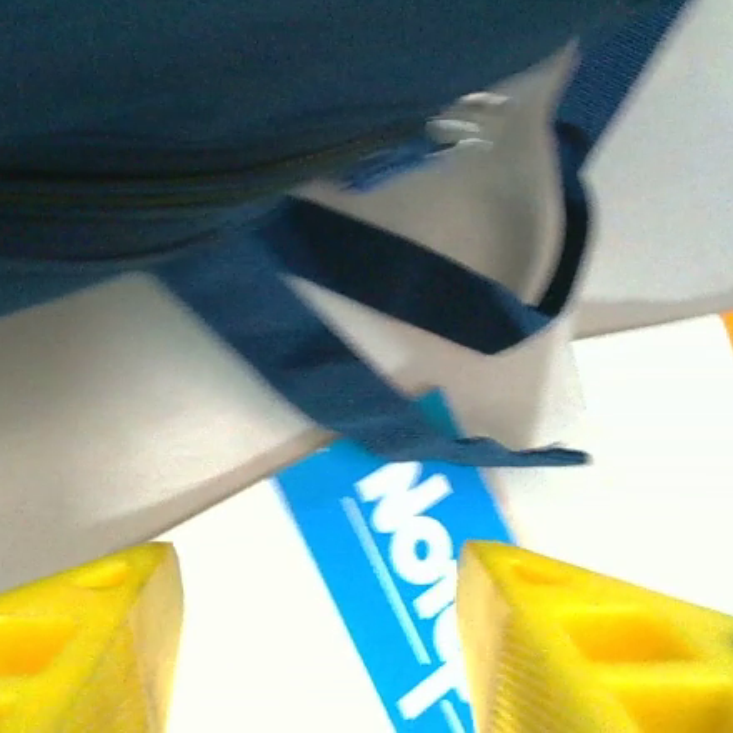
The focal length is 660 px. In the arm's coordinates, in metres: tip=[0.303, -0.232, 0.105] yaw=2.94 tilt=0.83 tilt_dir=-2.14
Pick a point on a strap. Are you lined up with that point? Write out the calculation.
Strap: pixel (282, 350)
Going straight down, the gripper lands at: (201, 553)
Offset right in the image ≈ 0.014 m
Offset up in the image ≈ 0.051 m
Image right, in the arm's axes = (cos(yaw), sin(yaw)) = (cos(2.94), sin(2.94)) = (-0.980, 0.200)
Image up, in the arm's axes = (-sin(yaw), cos(yaw)) = (-0.200, -0.980)
Move = offset right × image right + offset up × image up = 0.014 × (-0.980, 0.200) + 0.051 × (-0.200, -0.980) = (-0.024, -0.047) m
Goal = tip + move = (0.303, -0.232) + (-0.024, -0.047) = (0.279, -0.279) m
Distance to move = √((-0.024)² + (-0.047)²) = 0.053 m
Lined up (within 0.02 m)? 0.053 ≥ 0.02, so no
